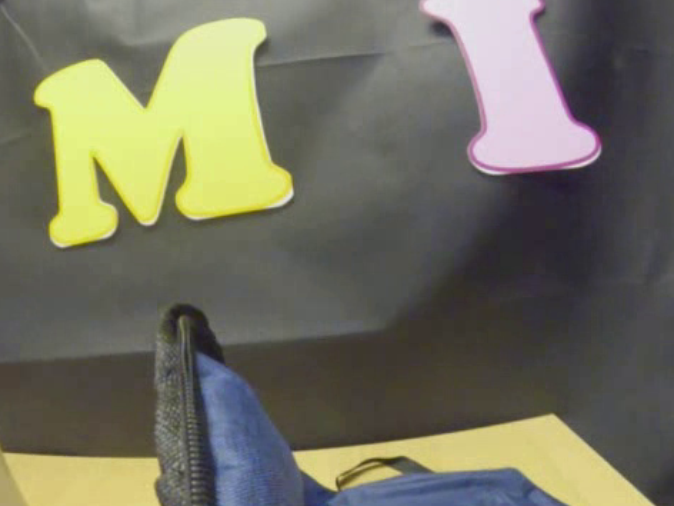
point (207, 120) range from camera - 59.5 cm
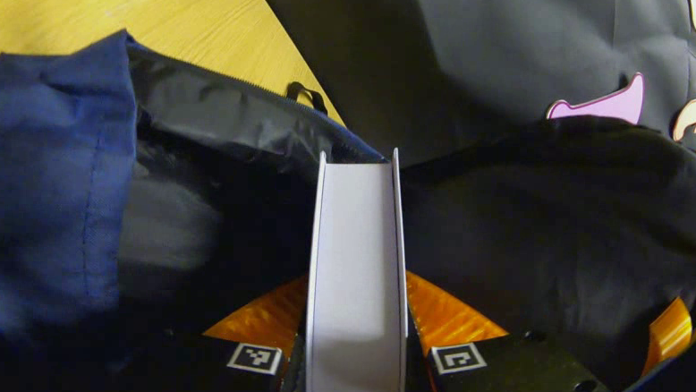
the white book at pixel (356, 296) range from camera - 10.5 cm
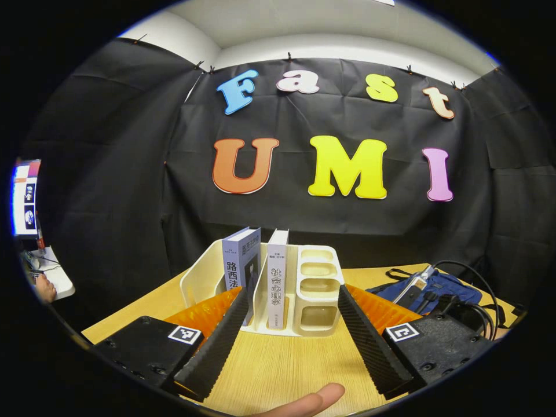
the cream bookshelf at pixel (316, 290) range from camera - 35.4 cm
